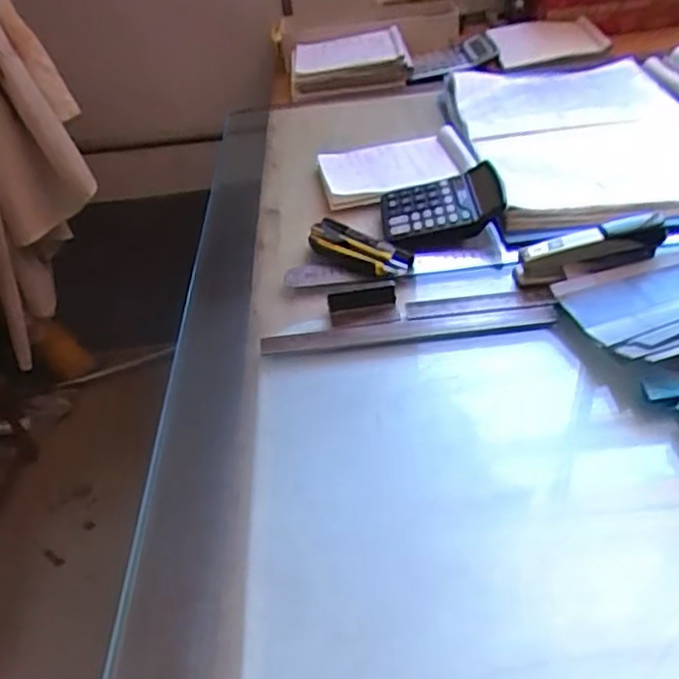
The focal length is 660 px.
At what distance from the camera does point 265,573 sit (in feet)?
1.634

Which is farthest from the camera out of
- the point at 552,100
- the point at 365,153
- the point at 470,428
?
the point at 552,100

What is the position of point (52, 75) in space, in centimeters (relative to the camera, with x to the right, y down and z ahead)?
(-61.1, -56.4, 140.5)

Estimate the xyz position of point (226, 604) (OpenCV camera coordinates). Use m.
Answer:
(-0.080, 0.189, 0.469)

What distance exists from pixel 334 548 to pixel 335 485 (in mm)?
57

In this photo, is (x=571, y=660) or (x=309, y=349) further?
(x=309, y=349)

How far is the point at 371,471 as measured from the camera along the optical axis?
551mm

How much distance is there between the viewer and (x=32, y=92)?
1.409m

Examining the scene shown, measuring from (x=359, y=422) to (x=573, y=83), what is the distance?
104.2 cm

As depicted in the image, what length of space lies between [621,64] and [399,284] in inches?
33.84

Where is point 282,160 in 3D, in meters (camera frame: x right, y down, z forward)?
(-0.090, -0.284, 1.047)

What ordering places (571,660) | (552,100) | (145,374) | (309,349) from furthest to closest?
1. (145,374)
2. (552,100)
3. (309,349)
4. (571,660)

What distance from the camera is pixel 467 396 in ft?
1.937

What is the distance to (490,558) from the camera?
18.79 inches

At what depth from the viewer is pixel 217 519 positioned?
533 mm

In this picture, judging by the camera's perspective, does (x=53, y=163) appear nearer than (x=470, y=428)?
No

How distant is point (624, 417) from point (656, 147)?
0.663 metres

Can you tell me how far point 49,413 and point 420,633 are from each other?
1.613 m

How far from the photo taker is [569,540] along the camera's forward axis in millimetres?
485

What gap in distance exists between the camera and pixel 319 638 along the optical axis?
45.5 centimetres

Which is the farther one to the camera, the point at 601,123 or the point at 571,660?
the point at 601,123

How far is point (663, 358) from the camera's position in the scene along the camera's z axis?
577 millimetres

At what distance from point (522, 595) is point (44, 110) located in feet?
4.590
